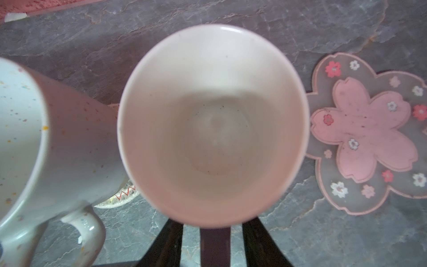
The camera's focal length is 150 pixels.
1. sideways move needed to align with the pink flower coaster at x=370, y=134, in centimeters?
Roughly 16.3 cm right for the pink flower coaster at x=370, y=134.
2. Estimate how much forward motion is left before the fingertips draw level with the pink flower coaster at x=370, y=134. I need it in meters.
0.070 m more.
